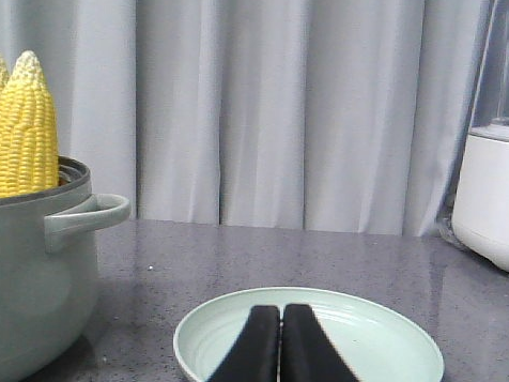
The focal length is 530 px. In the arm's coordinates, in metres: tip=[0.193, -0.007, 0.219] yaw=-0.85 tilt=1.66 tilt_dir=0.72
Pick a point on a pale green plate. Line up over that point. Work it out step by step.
Pale green plate: pixel (369, 347)
Going straight down, the gripper lands: below the picture
Gap right in the picture: about 0.080 m
Gap up in the picture: about 0.274 m
Picture right, in the arm's axes = (cos(yaw), sin(yaw)) = (cos(-0.85), sin(-0.85)) = (0.660, -0.751)
Picture up, in the arm's axes = (-sin(yaw), cos(yaw)) = (0.751, 0.660)
Move = gap right * picture right + gap up * picture up = 0.080 * (0.660, -0.751) + 0.274 * (0.751, 0.660) = (0.259, 0.121) m
Goal = tip + move = (0.193, -0.007) + (0.259, 0.121) = (0.452, 0.114) m
Distance to move = sqrt(0.259^2 + 0.121^2) = 0.286 m
Lined up to begin with (within 0.02 m)? 0.286 >= 0.02, so no
